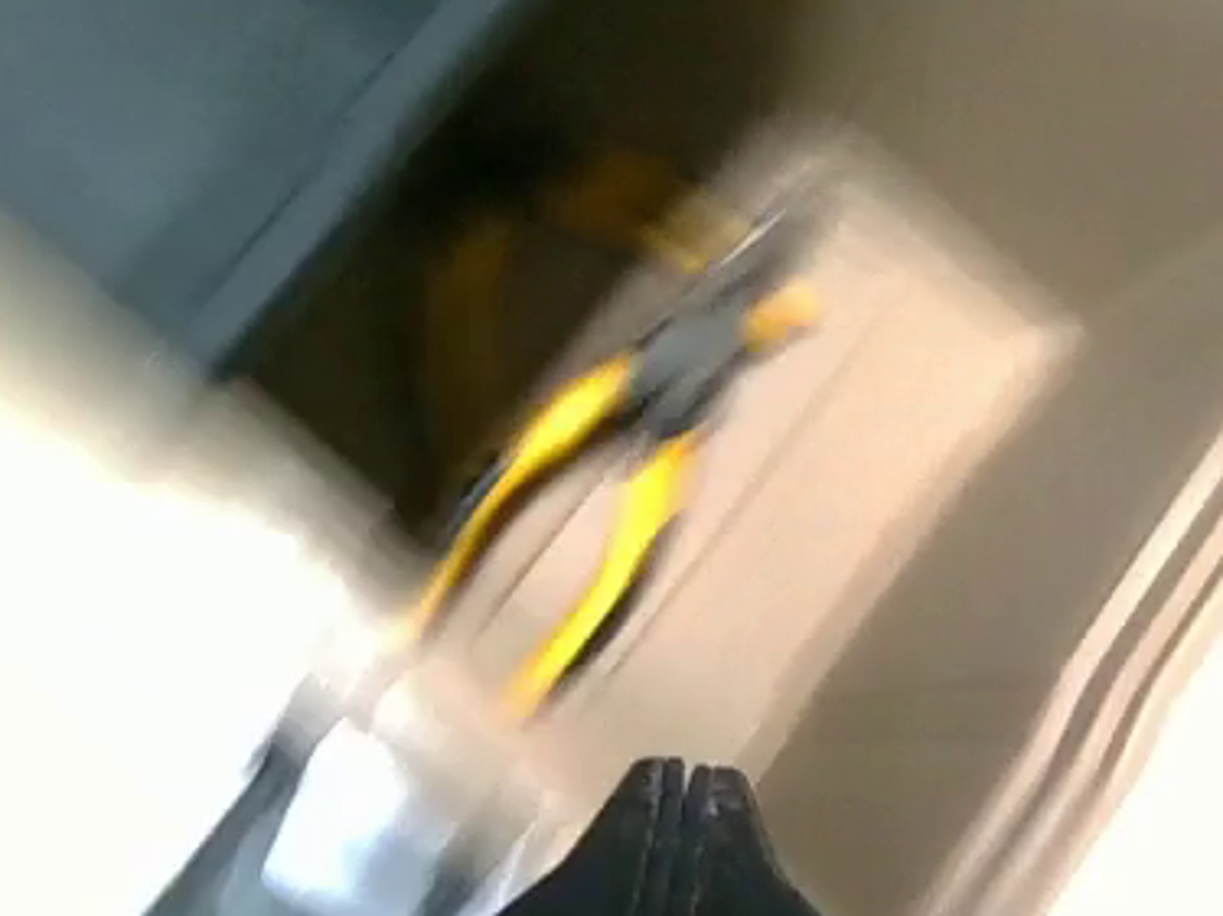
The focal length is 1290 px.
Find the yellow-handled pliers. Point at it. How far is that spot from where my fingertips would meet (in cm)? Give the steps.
Where the fingertips would meet: pixel (689, 795), depth ≈ 14.9 cm
Yellow-handled pliers: pixel (653, 392), depth ≈ 37.2 cm
Forward = object depth − fingertip depth = 37.2 − 14.9 = 22.3 cm
Right of the fingertips ≈ -1.8 cm
Down from the fingertips ≈ -9.2 cm
Total distance = √(forward² + right² + down²) = √(22.3² + (-1.8)² + (-9.2)²) = 24.2 cm
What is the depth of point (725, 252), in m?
0.38
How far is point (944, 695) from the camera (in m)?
0.27
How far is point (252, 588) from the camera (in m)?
0.19
